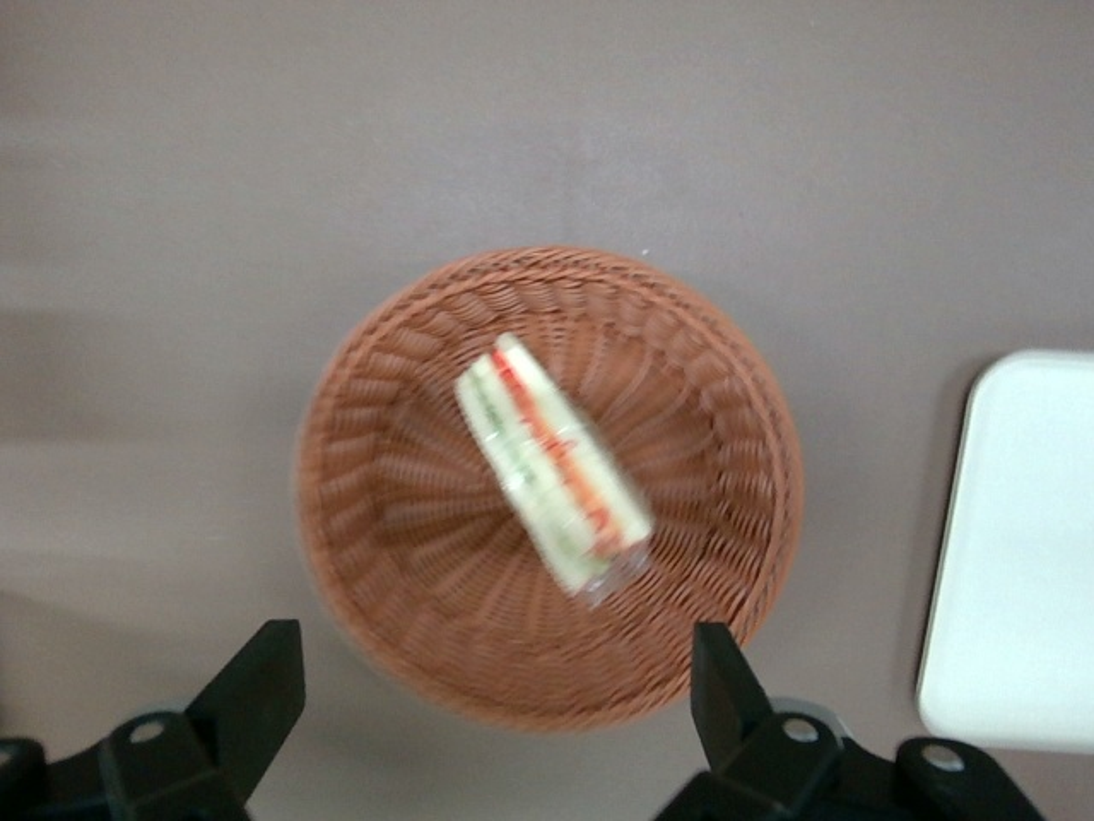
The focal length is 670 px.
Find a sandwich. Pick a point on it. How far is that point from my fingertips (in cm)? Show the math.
Where the fingertips would meet: pixel (502, 632), depth ~ 16.3 cm
Sandwich: pixel (549, 467), depth ~ 33.1 cm
Forward = object depth - fingertip depth = 33.1 - 16.3 = 16.8 cm
Right of the fingertips ~ 1.1 cm
Down from the fingertips ~ -2.8 cm
Distance = sqrt(forward**2 + right**2 + down**2) = sqrt(16.8**2 + 1.1**2 + (-2.8)**2) = 17.1 cm
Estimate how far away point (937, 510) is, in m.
0.433
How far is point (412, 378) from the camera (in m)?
0.409
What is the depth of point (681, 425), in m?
0.412
